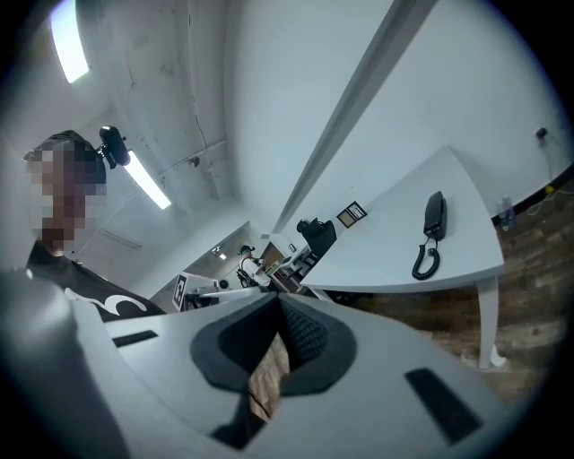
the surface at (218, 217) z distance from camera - 2.9 meters.
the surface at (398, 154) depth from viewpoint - 0.7 meters.
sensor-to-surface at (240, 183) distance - 2.5 meters.
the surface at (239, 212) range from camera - 3.1 meters.
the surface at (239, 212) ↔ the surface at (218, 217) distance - 0.5 meters.
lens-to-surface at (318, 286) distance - 0.6 meters.
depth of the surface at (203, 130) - 1.5 meters.
